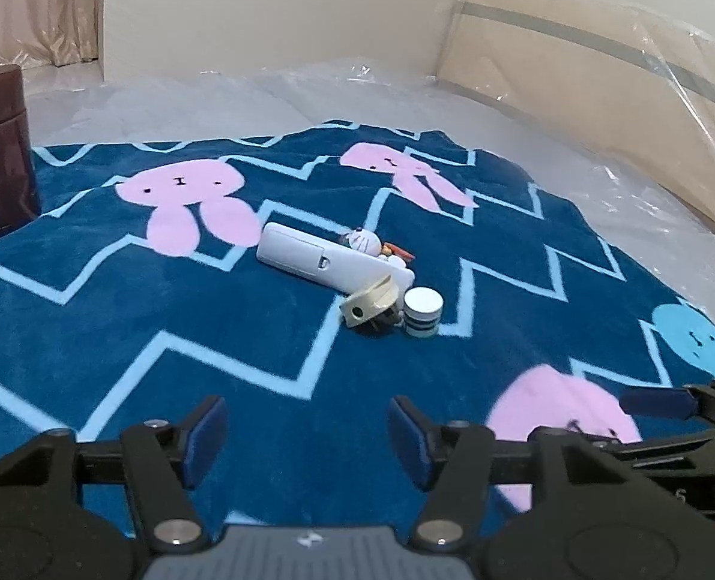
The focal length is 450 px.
Depth ordering question: the spot at <304, 33> in front of the spot at <483, 396> relative to the camera?

no

What's the depth of the spot at <435, 407> in this frame?

~30.5 centimeters

Guess how far the spot at <654, 336> is from the lens.

~41.8 centimeters

For the log: distance between the spot at <304, 33> and the spot at <0, 323>?

~132.2 centimeters

the spot at <555, 182> vs the spot at <383, 378>, which is further away

the spot at <555, 182>

What distance separates the spot at <0, 323> from the camera?

~28.6 centimeters

